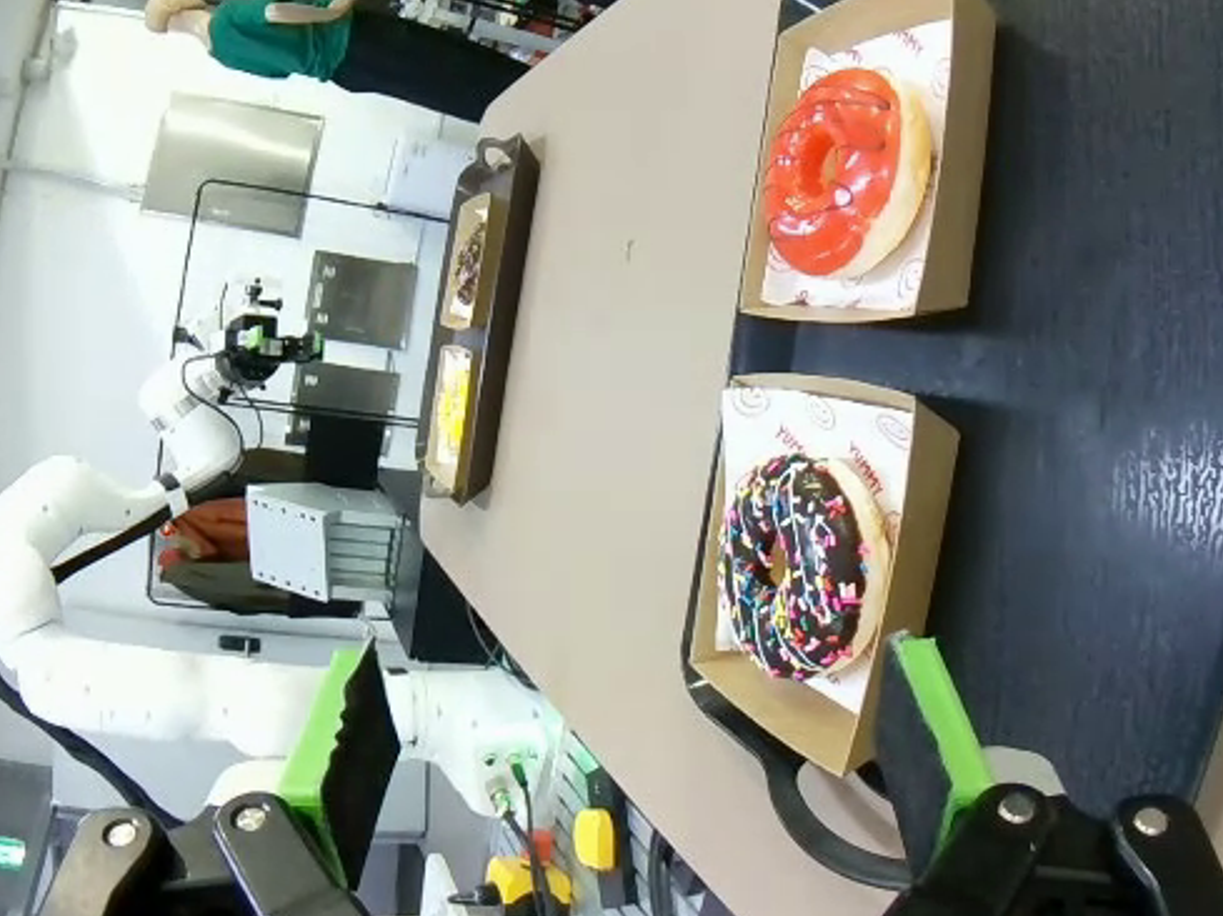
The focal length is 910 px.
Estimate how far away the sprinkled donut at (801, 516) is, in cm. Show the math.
Physical size ≈ 8.9 cm
Edge pixels: (789, 676), (816, 462)
Size in the image = √((816 − 789)² + (676 − 462)²) = 216 px
Distance from the camera = focal length × physical size ÷ size in the image = 910 × 8.9 ÷ 216 = 37.5 cm
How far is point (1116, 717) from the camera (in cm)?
24.5
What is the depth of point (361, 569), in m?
2.10
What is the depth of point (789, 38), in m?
0.42
